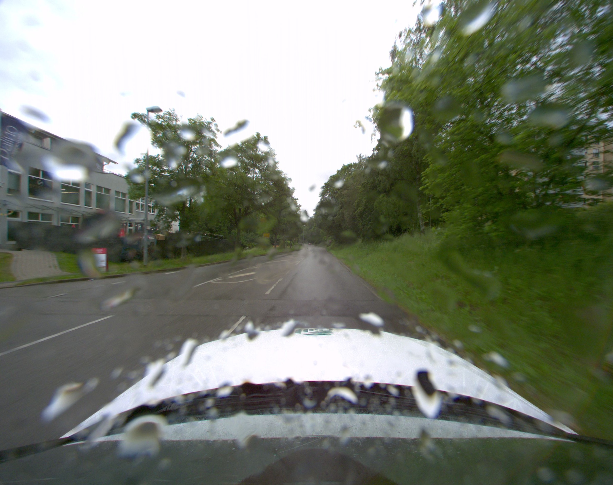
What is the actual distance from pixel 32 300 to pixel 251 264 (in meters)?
10.4

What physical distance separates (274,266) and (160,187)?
7917 mm

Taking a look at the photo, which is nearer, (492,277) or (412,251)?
(492,277)

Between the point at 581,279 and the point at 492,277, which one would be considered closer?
the point at 581,279

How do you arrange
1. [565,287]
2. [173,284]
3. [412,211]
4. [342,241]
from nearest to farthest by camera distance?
1. [565,287]
2. [173,284]
3. [412,211]
4. [342,241]

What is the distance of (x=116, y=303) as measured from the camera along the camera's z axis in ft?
19.1

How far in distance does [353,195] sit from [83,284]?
3334cm

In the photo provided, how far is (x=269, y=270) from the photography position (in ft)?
41.3

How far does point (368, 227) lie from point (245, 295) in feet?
68.5

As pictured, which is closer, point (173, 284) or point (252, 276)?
point (173, 284)

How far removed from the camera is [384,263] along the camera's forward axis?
46.5ft

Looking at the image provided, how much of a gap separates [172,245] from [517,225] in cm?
2382

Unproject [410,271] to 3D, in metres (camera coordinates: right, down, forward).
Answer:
(4.54, 1.36, 10.46)

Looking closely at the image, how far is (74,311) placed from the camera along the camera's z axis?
530 centimetres

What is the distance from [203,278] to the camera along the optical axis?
10019 millimetres

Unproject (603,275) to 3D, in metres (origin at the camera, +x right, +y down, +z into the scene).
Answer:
(5.78, 0.67, 4.54)

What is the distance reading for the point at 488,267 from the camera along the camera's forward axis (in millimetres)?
7123

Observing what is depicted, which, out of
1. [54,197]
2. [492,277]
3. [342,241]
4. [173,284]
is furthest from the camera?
[342,241]

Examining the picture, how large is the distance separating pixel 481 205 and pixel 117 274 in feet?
52.2

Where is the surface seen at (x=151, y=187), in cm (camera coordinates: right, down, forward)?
(-952, -312, 1367)

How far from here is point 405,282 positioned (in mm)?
8784

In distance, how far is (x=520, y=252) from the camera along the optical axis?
6247mm

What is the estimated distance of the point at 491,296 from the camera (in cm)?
556
